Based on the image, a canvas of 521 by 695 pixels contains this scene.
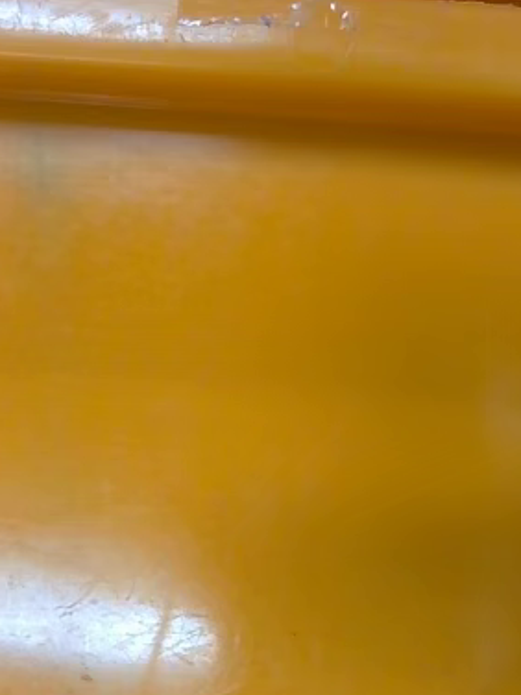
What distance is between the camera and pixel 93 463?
227 millimetres

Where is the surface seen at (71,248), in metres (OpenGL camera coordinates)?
(-0.053, 0.027, -0.209)

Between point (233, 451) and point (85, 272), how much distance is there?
2.70 inches

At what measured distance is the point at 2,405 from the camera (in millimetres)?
223

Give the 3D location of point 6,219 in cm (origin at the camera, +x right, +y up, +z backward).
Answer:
(-7.0, 3.5, -20.8)

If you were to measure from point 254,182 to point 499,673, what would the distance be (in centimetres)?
18.6

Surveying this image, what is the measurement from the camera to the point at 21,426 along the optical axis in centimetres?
22.4

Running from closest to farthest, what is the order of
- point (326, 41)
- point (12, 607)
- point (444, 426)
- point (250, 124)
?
point (326, 41), point (250, 124), point (444, 426), point (12, 607)

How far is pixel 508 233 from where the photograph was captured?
8.04 inches

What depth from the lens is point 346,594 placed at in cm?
23.7

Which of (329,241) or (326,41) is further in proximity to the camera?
(329,241)

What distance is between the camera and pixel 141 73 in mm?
141

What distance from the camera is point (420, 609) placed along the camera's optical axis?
9.35 inches

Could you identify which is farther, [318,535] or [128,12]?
[318,535]

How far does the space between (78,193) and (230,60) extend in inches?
3.25

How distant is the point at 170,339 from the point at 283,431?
0.144 ft

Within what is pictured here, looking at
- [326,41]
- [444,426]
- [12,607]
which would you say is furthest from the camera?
[12,607]

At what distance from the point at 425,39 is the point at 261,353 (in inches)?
4.13

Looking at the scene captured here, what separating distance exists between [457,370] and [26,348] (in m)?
0.128

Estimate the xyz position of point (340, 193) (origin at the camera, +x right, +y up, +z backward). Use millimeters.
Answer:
(22, 42, -203)

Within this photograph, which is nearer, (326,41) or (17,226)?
(326,41)

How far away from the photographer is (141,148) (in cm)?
20.2

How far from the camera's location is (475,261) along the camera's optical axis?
0.206m
